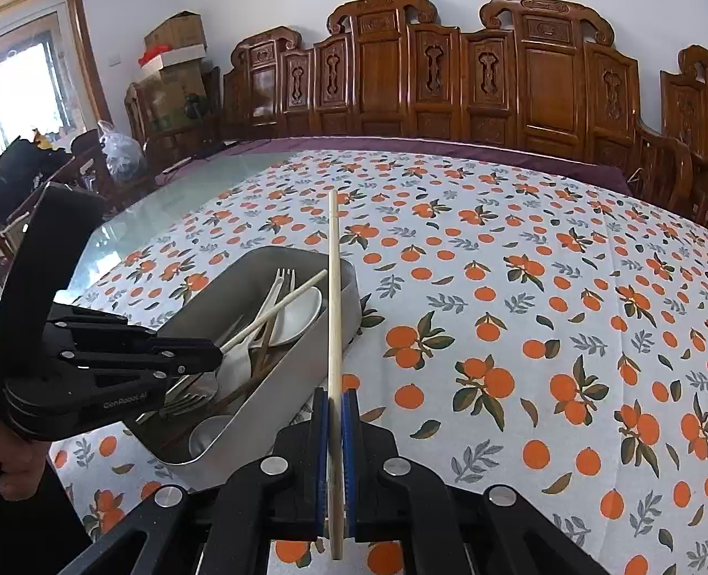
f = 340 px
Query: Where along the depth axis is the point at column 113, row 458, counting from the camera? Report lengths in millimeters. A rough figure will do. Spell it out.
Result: two hundred one millimetres
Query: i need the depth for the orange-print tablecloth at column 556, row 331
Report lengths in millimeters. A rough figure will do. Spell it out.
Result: two hundred sixty-one millimetres
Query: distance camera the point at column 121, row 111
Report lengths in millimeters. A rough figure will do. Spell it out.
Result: one thousand six hundred thirty-six millimetres
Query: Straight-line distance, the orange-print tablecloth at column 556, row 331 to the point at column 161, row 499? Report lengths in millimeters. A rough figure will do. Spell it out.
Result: three hundred four millimetres
